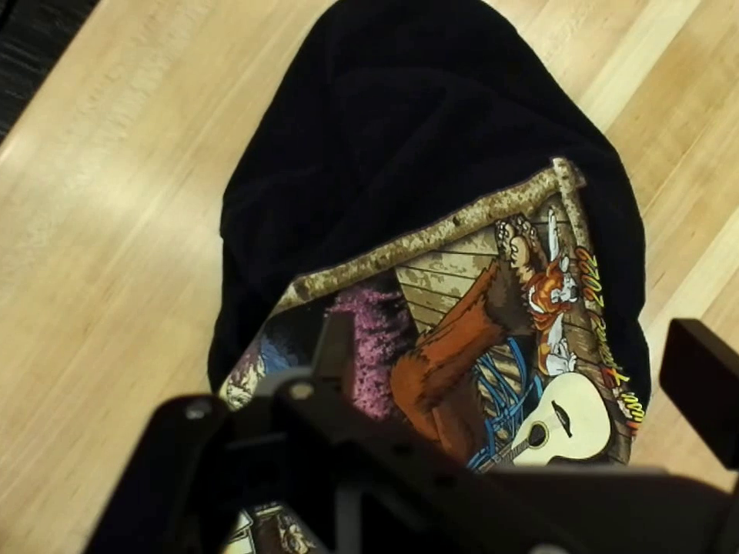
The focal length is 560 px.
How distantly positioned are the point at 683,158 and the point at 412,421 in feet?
0.799

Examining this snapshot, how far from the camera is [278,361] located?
296 mm

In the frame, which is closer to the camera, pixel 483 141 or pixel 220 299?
pixel 483 141

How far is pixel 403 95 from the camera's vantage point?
1.032 ft

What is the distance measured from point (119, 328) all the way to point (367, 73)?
21.4cm

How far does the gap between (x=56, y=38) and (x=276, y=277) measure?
3.450 ft

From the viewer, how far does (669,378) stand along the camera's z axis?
0.151m

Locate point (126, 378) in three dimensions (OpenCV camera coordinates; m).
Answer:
(-0.149, 0.063, 0.361)

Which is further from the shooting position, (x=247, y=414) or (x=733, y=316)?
(x=733, y=316)

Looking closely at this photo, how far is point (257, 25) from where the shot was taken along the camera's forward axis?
33.6 centimetres

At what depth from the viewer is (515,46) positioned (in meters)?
0.319

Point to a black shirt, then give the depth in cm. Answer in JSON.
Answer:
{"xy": [393, 169], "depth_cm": 30.5}

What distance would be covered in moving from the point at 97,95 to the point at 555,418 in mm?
337

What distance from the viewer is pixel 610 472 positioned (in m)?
0.093

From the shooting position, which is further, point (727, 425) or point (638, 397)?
point (638, 397)

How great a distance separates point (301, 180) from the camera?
33.0cm

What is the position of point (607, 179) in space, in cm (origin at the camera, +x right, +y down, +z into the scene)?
(14.1, -5.8, 32.4)

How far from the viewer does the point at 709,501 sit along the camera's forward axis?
0.084 metres
